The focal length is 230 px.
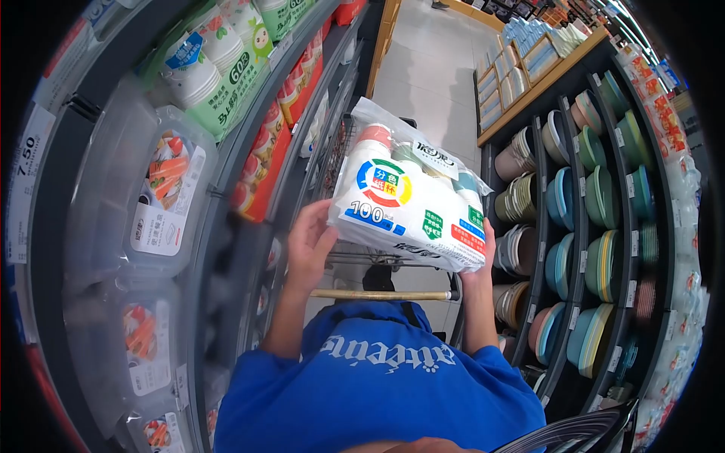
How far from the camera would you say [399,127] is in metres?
0.407

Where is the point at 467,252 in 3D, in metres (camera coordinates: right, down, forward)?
(0.174, 0.029, 0.350)

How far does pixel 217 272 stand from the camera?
1.892ft

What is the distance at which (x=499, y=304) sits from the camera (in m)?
1.377

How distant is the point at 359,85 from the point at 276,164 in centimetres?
131.3

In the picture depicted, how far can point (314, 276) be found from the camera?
0.332 m

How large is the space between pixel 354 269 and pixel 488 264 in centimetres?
126.0

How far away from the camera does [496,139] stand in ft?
5.309

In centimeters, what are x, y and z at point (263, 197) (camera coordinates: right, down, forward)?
(-25.5, -9.9, 57.0)

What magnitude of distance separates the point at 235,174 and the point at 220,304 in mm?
434

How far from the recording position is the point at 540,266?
1.028 metres

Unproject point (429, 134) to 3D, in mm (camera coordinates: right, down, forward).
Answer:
(619, -905, 1902)

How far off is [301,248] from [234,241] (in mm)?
365

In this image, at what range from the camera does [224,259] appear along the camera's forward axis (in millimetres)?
576

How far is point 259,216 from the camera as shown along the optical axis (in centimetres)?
57.9

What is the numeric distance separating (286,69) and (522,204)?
157.8cm

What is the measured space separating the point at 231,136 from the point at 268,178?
256 millimetres

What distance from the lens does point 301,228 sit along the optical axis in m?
0.326
